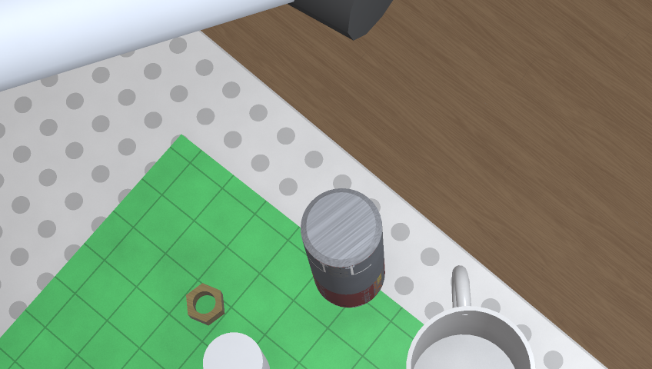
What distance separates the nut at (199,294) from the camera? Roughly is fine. 93 centimetres
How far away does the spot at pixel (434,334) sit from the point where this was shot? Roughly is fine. 88 centimetres
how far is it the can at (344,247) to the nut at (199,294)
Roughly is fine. 17 centimetres
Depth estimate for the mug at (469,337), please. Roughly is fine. 91 centimetres
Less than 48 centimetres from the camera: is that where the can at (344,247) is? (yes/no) no
